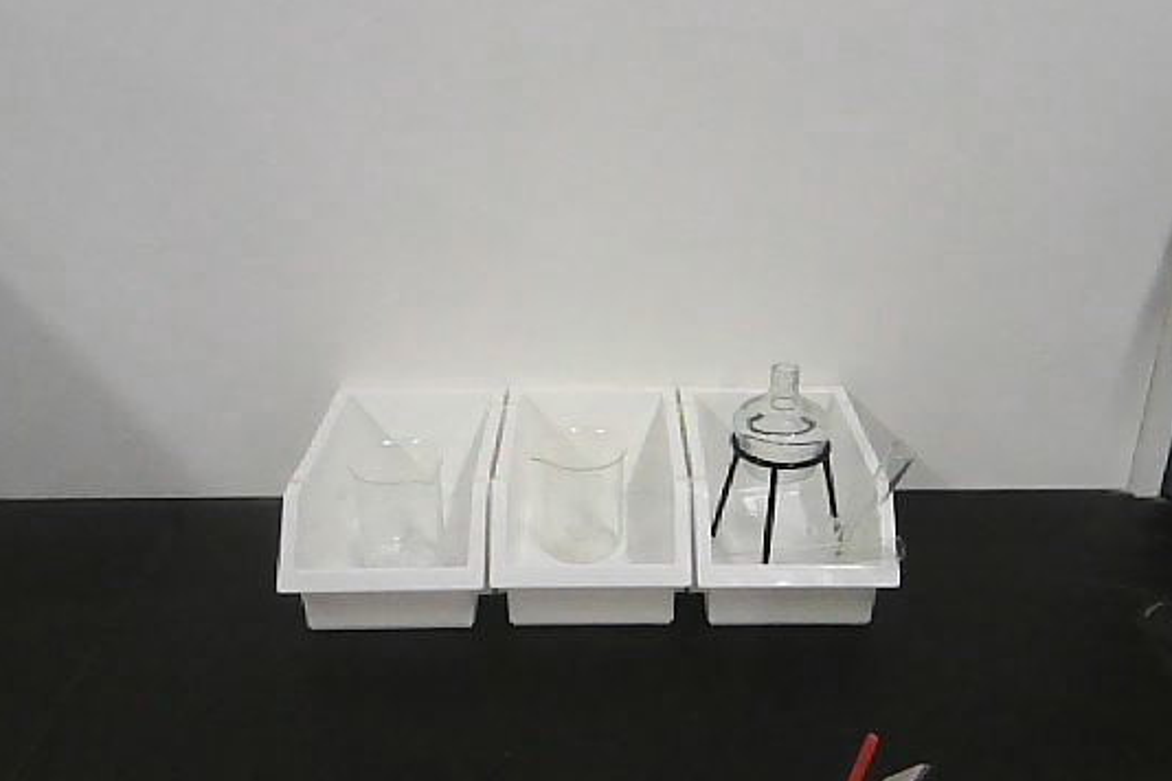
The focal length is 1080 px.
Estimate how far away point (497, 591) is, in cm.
82.3
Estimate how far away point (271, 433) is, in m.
1.018
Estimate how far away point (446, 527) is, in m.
0.975
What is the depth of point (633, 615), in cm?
85.1
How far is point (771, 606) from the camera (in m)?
0.847
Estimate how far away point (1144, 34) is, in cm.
89.3
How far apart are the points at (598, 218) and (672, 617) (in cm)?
34.8
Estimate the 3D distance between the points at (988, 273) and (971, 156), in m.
0.107
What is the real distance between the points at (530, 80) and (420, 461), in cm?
35.8
